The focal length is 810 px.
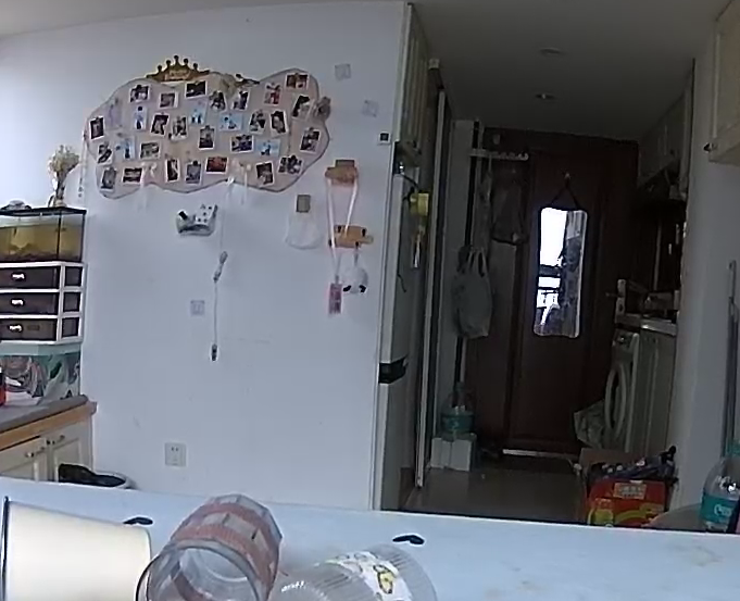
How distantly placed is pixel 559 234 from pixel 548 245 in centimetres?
9.1

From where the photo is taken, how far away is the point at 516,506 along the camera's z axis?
138.36 inches

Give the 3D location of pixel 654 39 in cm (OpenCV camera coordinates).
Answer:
(98.1, -99.4, 273.0)

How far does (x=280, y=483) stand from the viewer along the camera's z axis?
2758 mm

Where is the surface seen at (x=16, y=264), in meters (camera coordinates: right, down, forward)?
(-1.254, -0.183, 2.709)

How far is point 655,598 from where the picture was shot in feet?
1.810

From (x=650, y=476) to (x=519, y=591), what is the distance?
7.535 feet

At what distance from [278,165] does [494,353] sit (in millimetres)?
2282

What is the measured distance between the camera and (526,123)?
4.392 meters

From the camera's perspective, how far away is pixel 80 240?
2837 millimetres

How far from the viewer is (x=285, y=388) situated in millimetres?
2745

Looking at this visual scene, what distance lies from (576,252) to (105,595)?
4.370m

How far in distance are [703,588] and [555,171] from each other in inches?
166.49

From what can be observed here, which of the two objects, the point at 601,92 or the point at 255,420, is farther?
the point at 601,92

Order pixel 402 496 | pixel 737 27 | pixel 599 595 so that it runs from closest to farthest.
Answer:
pixel 599 595 < pixel 737 27 < pixel 402 496

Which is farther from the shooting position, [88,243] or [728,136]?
[88,243]

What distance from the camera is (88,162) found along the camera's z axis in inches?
112.78

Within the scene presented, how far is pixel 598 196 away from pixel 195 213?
2.636 meters

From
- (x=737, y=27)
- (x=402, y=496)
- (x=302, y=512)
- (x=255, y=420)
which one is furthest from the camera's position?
(x=402, y=496)

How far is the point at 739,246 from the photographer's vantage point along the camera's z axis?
2.403 meters

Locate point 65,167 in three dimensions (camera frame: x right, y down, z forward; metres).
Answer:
(-1.125, -0.534, 2.853)

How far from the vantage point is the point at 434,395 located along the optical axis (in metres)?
4.257
